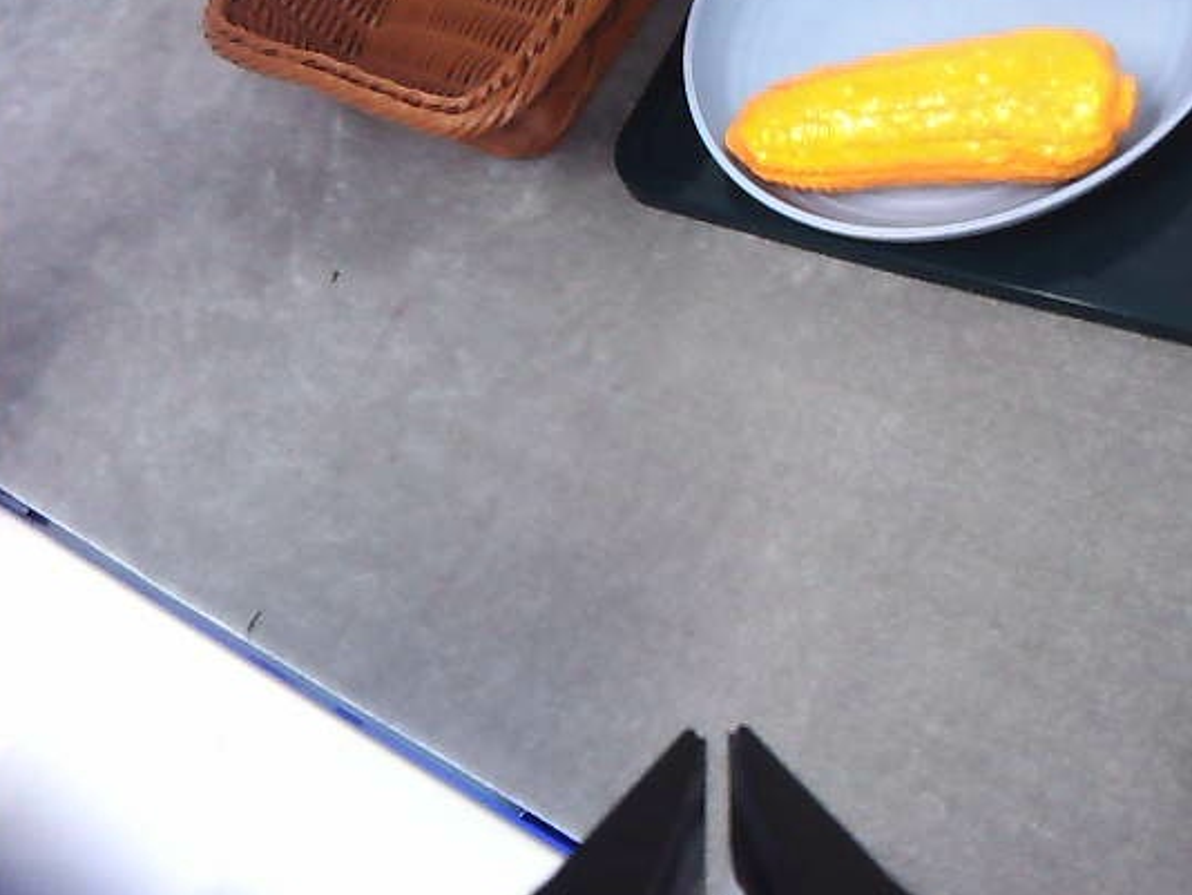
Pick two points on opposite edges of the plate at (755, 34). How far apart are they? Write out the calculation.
True span ≈ 16.9 cm
Opposite edges: (693, 112), (1188, 112)
Span in pixels = 1188 - 693 = 495 px
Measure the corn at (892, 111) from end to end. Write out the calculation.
True span ≈ 13.2 cm
Opposite edges: (734, 119), (1135, 101)
Span in pixels = √((1135 - 734)² + (119 - 101)²) = 401 px
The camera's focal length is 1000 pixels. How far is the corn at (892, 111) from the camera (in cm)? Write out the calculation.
Distance from the camera = focal length × true span / span in pixels = 1000 × 13.2 / 401 = 32.9 cm
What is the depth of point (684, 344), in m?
0.38
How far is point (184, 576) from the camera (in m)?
0.41
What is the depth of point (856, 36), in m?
0.40
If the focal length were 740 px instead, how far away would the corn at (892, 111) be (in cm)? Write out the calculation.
Distance from the camera = focal length × true span / span in pixels = 740 × 13.2 / 401 = 24.4 cm
